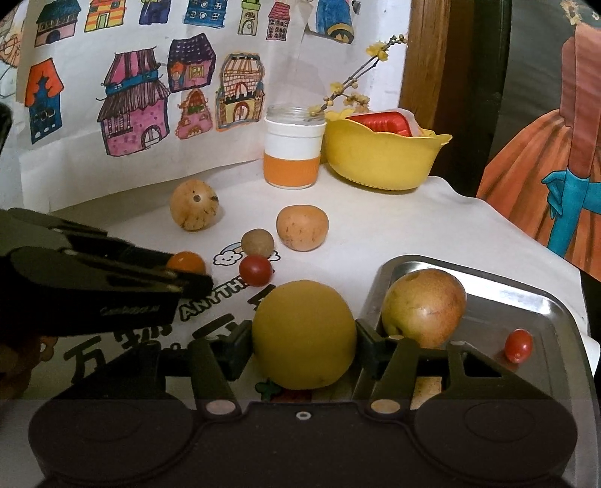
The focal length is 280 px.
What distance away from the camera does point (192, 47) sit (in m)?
0.218

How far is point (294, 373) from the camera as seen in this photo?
112 millimetres

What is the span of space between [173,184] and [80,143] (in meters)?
0.129

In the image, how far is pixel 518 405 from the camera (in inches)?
1.76

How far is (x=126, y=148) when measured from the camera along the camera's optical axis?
0.766 ft

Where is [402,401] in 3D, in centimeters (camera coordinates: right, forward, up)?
(2.3, 5.6, -3.3)

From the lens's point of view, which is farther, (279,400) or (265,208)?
(265,208)

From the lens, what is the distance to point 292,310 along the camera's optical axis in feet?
0.385

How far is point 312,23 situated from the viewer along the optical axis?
1.032ft

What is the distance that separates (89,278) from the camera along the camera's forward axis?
88 mm

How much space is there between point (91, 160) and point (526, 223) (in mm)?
864

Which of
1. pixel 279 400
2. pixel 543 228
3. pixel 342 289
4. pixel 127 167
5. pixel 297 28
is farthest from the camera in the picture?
pixel 543 228

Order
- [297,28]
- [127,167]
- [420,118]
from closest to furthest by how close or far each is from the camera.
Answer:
[127,167], [297,28], [420,118]

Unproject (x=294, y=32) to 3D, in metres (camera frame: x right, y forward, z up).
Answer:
(-0.012, 0.305, 0.324)

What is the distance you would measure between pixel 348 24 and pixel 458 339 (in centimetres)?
50.2

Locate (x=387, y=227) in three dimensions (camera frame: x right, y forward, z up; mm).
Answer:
(100, 320, 37)

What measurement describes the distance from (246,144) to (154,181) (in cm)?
14.1

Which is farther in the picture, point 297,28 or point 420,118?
point 420,118

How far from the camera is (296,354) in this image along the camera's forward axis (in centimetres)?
11.0

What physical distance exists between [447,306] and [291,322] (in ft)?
0.316

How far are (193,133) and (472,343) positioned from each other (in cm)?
34.1

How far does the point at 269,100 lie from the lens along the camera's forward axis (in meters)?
0.346
